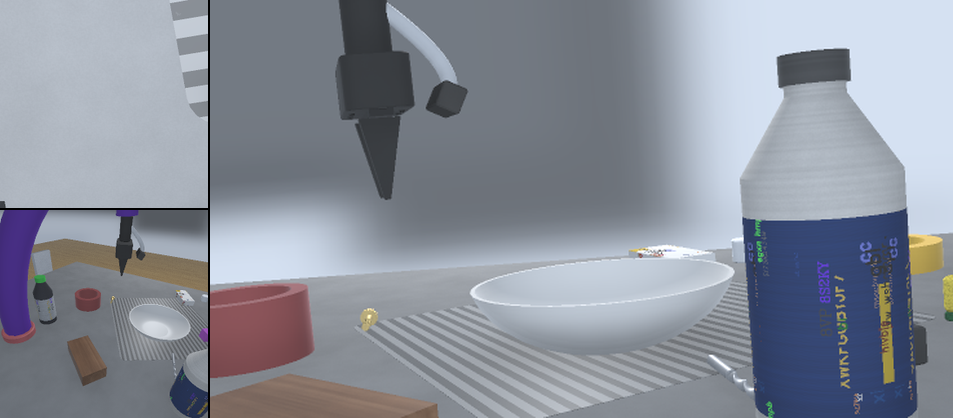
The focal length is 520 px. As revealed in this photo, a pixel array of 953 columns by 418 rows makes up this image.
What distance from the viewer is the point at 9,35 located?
18.8 cm

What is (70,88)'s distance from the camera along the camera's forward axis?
0.638 ft

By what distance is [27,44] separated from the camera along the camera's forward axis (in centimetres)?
18.9

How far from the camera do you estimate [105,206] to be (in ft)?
0.708

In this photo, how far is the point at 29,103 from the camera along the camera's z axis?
199 mm

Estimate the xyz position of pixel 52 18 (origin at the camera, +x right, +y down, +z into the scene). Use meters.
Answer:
(-0.018, -0.029, 0.184)

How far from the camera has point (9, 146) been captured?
20.9 cm

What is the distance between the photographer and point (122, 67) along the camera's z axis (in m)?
0.188

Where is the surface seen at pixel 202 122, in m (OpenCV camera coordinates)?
(0.038, 0.007, 0.194)

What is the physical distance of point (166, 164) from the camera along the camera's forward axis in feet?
0.668

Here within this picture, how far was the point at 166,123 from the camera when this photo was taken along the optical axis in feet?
0.642

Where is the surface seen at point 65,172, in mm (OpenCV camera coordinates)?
(-15, 27, 211)
